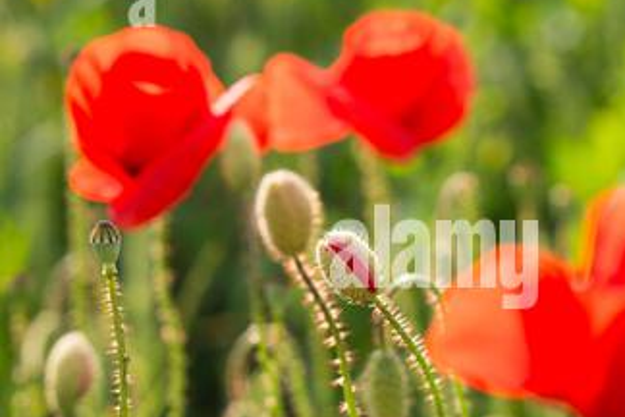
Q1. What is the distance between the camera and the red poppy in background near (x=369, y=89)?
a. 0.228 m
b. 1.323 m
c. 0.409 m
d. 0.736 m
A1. d

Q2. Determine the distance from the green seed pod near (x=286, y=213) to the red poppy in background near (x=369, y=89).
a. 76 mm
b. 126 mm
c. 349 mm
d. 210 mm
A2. a

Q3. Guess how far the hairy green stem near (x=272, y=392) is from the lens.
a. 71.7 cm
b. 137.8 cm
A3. a

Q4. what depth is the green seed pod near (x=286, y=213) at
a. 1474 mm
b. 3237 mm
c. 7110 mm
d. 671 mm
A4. d

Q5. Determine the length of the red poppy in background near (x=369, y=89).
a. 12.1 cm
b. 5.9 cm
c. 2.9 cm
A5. b

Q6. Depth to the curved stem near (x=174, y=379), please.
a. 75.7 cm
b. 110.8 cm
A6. a

